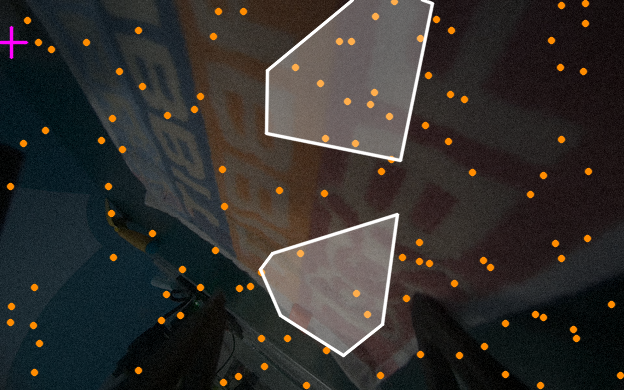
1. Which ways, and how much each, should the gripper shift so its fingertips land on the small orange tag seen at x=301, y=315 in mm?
That's 8 mm left, 69 mm down and 43 mm forward.
